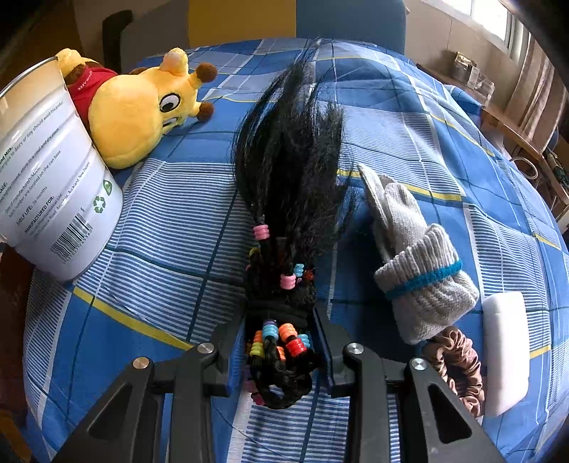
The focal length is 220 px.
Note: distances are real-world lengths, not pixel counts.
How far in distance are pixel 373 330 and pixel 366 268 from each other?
0.040m

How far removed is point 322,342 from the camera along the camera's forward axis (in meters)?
0.080

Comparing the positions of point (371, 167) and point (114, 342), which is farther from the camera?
point (371, 167)

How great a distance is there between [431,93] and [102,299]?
495 mm

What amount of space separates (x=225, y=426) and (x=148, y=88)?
0.262 metres

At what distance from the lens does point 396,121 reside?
0.222 meters

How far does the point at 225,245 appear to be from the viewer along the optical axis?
0.473ft

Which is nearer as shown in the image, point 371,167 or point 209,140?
point 371,167

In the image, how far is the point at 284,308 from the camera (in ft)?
0.316

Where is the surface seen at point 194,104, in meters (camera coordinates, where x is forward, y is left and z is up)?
(0.193, 0.096, 0.163)

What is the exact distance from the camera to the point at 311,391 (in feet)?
0.323

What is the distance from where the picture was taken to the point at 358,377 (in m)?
0.060

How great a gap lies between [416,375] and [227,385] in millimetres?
66

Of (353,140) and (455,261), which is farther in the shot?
(353,140)

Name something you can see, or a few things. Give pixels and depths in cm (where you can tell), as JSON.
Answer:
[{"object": "grey glove", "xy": [416, 264], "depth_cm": 9.2}, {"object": "giraffe", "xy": [139, 107], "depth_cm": 13.3}, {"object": "white block", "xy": [505, 349]}, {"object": "white can", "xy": [53, 171]}, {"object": "checked cloth", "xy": [409, 118], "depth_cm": 21.9}, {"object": "brown scrunchie", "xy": [459, 363]}]

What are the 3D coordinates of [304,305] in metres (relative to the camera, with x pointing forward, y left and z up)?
(0.100, -0.012, -0.026)

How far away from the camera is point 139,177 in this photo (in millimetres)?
180

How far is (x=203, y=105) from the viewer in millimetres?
209
